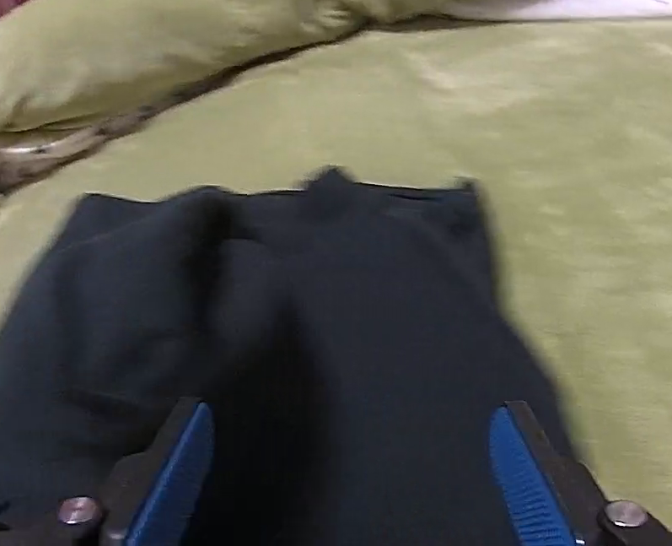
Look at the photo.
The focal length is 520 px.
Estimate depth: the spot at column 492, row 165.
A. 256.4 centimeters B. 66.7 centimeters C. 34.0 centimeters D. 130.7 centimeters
C

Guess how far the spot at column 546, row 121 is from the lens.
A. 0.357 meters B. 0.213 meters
A

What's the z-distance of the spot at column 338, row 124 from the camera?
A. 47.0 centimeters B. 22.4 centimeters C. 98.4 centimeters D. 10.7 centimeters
A

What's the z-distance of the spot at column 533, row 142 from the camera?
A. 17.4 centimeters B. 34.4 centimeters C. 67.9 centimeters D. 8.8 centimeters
B

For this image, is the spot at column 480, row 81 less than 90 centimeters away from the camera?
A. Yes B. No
A

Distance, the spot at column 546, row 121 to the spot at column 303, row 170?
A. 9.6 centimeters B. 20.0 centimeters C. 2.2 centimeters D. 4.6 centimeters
B

